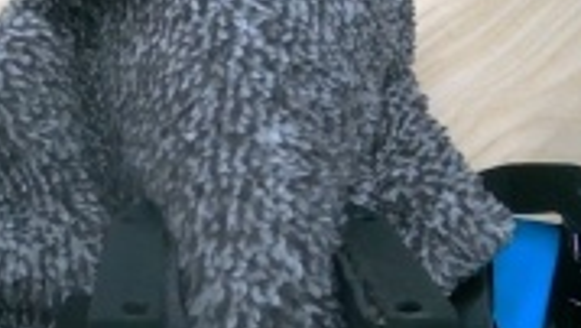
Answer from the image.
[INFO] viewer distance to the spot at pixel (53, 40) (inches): 3.9
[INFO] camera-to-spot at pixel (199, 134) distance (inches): 3.4
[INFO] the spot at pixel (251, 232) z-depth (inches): 3.2
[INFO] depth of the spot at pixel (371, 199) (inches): 4.1
